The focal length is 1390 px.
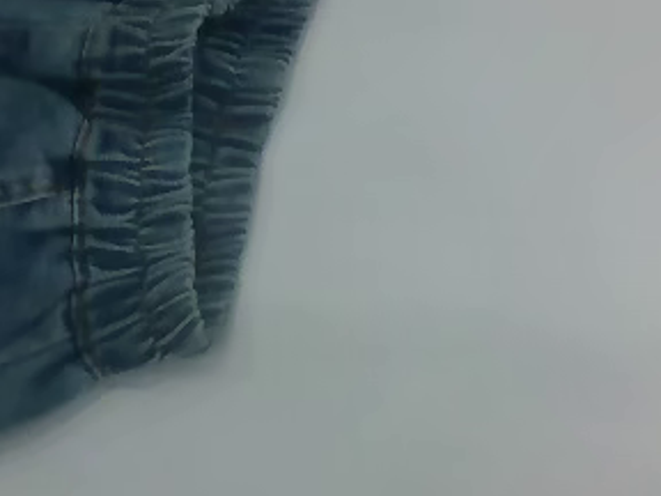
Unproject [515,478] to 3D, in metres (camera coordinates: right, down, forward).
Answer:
(0.057, 0.072, 0.446)

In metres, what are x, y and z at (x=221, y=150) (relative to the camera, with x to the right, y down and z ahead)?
(-0.039, -0.036, 0.507)

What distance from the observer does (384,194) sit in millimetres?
502

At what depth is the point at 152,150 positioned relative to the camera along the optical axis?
49.8cm

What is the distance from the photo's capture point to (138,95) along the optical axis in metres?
0.512

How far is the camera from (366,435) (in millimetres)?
454

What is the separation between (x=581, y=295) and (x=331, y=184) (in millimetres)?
94

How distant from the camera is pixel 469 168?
507mm

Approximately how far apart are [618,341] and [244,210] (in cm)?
13.3

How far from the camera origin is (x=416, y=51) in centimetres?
53.5

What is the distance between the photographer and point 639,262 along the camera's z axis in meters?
0.486

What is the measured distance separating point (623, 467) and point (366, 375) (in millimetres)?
84

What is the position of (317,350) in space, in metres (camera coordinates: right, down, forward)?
(-0.004, 0.034, 0.470)

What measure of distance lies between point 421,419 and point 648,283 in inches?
3.55

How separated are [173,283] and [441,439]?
10.2cm

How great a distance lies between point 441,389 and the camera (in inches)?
18.20

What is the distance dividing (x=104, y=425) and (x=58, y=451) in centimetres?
1.7

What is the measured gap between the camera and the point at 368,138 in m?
0.514
